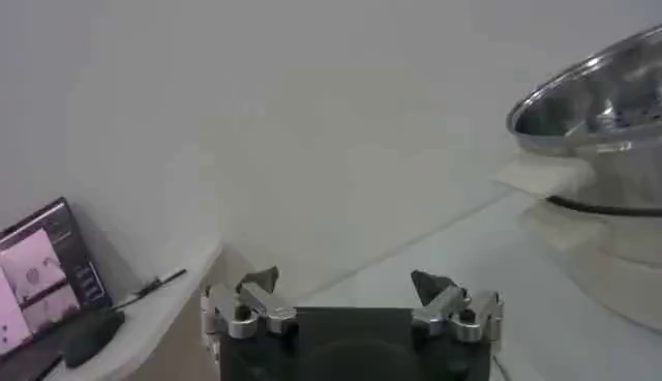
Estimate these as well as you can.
As seen in the photo, which lies farther from the camera: point 576,170 or the steamer at 595,104? Answer in a sentence.

I'd go with the steamer at 595,104.

From this vantage point, how far off is point 515,275? Tell me briefly.

49.2cm, roughly.

Would you say point 139,40 or point 617,159 is farther from the camera? Answer in a sentence.

Point 139,40 is the more distant one.

Compute the depth of point 144,216 in camera coordinates. Tell me briefly.

Roughly 71.4cm.

How far does the camera sit from point 245,147? Tell me briefly.

Maybe 67.0cm.

Estimate how far from the lens point 103,224 is. Answer in a sentence.

It's roughly 72.0cm from the lens.

Now find how far point 245,147 is from the steamer at 595,104. Tell me briefly.

Roughly 55.3cm in a straight line.

